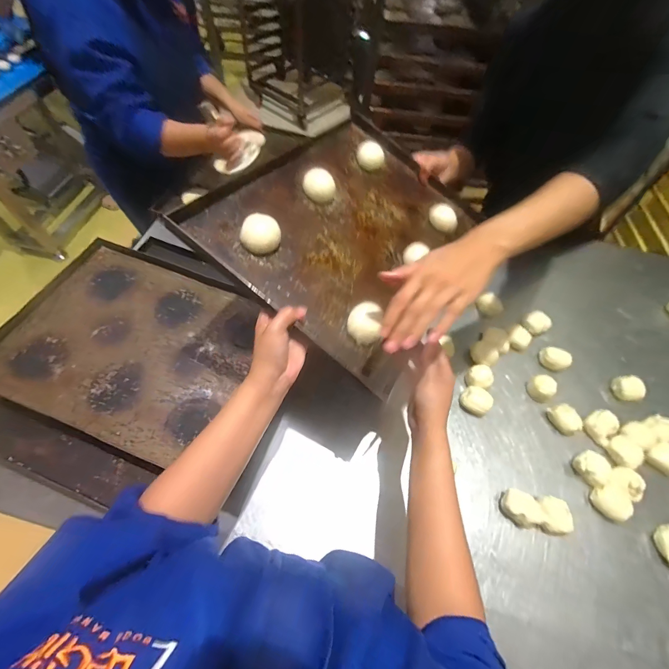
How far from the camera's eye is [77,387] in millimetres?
629

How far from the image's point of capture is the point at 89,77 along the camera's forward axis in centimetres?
77.7

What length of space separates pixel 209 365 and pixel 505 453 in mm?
618

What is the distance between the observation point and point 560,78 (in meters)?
0.73

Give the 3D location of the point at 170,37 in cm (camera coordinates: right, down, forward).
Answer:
(-46.0, -83.5, 92.9)

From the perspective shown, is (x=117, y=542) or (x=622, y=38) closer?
(x=117, y=542)

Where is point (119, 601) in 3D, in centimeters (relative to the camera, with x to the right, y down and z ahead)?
(-15.3, 19.0, 23.5)

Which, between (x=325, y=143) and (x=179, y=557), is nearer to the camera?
(x=179, y=557)

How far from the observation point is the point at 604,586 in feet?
1.85

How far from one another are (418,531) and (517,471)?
0.36 meters

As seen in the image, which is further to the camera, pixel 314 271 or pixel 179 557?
pixel 314 271

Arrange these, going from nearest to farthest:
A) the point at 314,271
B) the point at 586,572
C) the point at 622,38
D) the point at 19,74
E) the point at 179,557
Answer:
the point at 179,557 → the point at 314,271 → the point at 586,572 → the point at 622,38 → the point at 19,74

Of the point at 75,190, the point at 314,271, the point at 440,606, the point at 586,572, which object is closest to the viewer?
the point at 440,606

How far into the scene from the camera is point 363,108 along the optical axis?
1140 millimetres

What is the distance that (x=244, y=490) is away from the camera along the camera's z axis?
1.956 feet

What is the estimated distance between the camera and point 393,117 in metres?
1.23

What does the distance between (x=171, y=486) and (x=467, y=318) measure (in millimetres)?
719

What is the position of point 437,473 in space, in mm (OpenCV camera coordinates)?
(132, 179, 424)

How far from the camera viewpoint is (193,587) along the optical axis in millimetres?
250

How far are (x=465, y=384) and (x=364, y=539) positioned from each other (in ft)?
1.22

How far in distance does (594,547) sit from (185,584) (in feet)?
2.27

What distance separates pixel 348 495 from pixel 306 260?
0.43m

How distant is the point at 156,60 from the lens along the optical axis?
3.056ft
